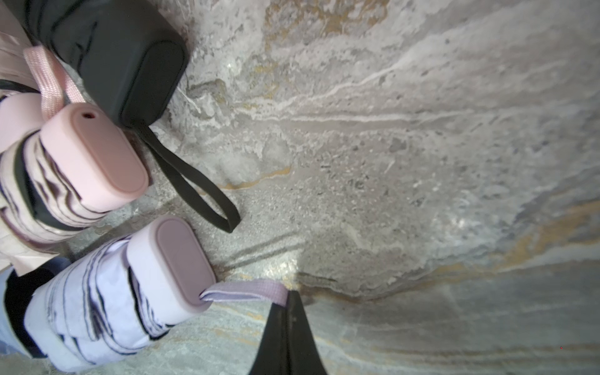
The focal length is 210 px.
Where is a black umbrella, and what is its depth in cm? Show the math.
Position in the image: (123, 55)
Edge pixels: (112, 121), (187, 50)
Size in pixels = √((187 − 112)² + (121 − 50)²) = 103 px
Physical size ≈ 4.8 cm
Depth = focal length × physical size / size in pixels = 210 × 4.8 / 103 = 9.8 cm
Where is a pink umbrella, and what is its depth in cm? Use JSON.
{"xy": [75, 169], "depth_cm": 11.1}
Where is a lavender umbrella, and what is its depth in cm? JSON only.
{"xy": [107, 302], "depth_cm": 11.7}
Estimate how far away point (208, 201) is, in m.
0.120
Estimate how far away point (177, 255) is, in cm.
11.2
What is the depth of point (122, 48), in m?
0.090
